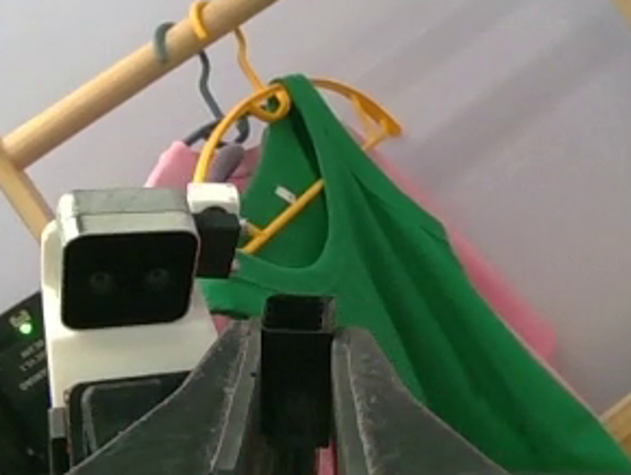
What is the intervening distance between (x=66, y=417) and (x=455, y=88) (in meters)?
0.691

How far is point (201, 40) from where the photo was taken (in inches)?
26.27

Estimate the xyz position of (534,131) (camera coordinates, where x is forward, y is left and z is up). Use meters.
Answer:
(0.889, -0.227, 0.110)

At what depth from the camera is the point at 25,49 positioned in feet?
2.682

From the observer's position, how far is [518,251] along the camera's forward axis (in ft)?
2.914

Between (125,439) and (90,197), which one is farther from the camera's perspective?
(90,197)

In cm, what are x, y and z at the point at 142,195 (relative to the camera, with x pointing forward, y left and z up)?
(27.1, 5.5, 1.3)

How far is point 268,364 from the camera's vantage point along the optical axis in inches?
5.38

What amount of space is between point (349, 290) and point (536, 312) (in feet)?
1.066

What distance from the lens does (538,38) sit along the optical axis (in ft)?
2.912

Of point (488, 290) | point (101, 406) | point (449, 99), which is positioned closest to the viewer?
point (101, 406)

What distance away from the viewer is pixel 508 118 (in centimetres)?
88.6

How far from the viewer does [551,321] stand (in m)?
0.892

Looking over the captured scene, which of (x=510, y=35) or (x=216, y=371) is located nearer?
(x=216, y=371)

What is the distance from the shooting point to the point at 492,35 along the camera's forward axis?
0.882 m

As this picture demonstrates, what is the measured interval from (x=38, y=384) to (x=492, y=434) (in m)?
0.486

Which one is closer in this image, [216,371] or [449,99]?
[216,371]

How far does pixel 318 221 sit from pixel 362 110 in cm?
20.5

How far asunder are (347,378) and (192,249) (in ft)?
0.533

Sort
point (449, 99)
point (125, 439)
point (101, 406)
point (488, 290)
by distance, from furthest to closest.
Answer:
point (449, 99), point (488, 290), point (101, 406), point (125, 439)

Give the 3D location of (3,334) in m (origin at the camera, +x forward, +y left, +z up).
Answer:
(0.328, 0.120, -0.037)

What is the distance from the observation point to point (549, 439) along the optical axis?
71.2 centimetres
